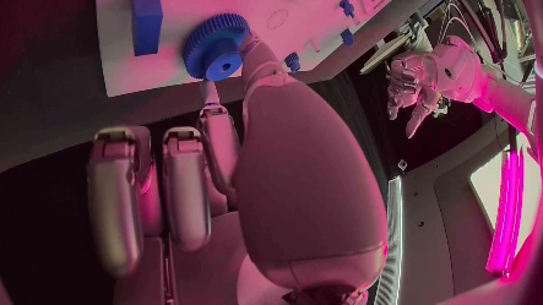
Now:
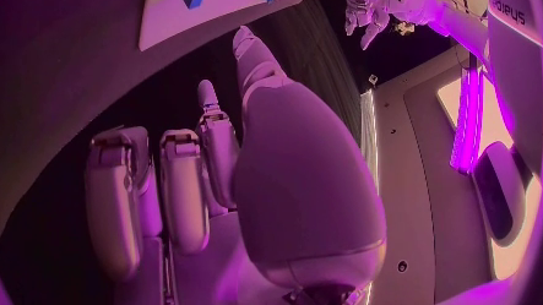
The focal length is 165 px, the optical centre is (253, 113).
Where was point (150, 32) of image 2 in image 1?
[116, 78]
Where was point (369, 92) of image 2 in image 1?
[397, 179]
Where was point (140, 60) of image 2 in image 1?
[116, 108]
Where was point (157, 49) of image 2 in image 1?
[138, 102]
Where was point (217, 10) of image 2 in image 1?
hidden
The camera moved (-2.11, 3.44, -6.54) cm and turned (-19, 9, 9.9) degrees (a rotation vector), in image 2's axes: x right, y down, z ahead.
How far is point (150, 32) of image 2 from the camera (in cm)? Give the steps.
In image 1: (116, 78)
Lens distortion: too large to triangulate
Depth ≈ 13.9 cm
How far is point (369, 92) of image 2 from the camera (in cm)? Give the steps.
In image 1: (397, 179)
Lens distortion: too large to triangulate
Depth ≈ 254.3 cm
